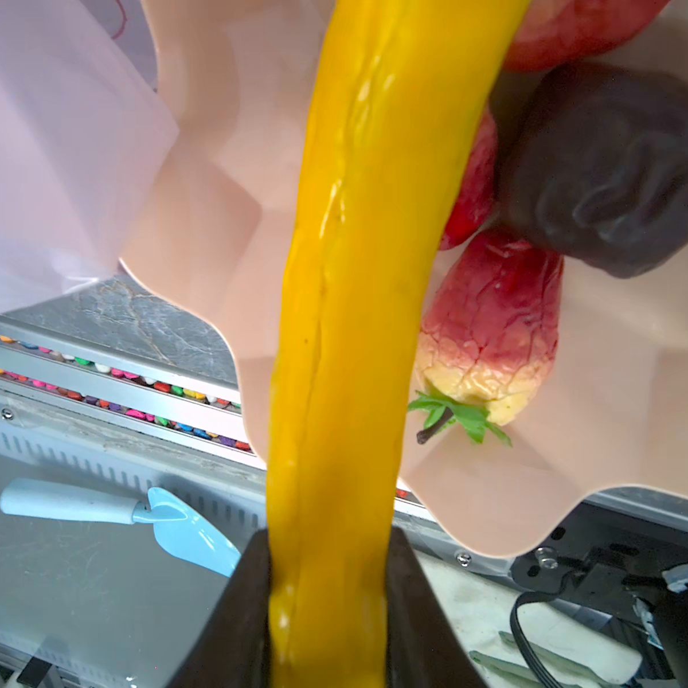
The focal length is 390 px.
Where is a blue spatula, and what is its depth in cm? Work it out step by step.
Pixel: (119, 512)
Edge pixels: (12, 480), (230, 542)
Apparent span = √((230 − 12)² + (542 − 480)²) = 227 px
Physical span ≈ 18.0 cm
Distance from the camera = focal length × physical span ÷ apparent span = 390 × 18.0 ÷ 227 = 30.9 cm
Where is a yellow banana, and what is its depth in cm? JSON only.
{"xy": [363, 298], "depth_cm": 7.4}
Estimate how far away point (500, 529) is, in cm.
15.6
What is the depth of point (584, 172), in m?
0.107
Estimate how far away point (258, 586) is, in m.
0.074
